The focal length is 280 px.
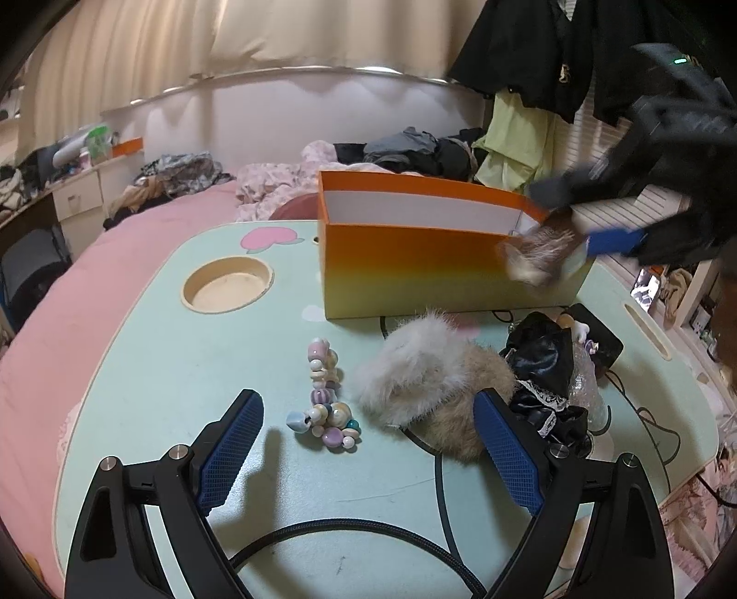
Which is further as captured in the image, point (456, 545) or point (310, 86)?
point (310, 86)

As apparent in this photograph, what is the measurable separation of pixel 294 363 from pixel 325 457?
60mm

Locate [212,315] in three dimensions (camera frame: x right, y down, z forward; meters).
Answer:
(-0.110, 0.002, 0.181)

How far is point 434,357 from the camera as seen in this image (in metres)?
0.116

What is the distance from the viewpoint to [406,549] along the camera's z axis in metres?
0.084

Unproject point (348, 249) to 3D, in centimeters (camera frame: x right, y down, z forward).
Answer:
(-1.0, -3.4, 15.0)

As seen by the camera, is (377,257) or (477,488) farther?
(377,257)

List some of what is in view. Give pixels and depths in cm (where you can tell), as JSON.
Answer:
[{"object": "worktop", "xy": [152, 369], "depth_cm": 13.9}, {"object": "orange-to-yellow box", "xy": [406, 272], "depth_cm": 16.8}, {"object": "black lace-trimmed garment", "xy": [548, 373]}, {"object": "pink bed", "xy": [92, 295]}]

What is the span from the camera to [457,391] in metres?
0.112

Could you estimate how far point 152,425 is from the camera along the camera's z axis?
0.111m

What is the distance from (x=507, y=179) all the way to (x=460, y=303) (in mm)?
1030

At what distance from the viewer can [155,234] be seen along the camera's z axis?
2.329ft

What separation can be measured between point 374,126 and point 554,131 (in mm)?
819

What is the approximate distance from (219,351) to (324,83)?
53.50 inches

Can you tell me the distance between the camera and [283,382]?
146 mm

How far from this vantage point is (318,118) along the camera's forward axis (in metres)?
1.088

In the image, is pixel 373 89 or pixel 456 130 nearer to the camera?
pixel 373 89

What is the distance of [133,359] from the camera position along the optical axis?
0.463 feet
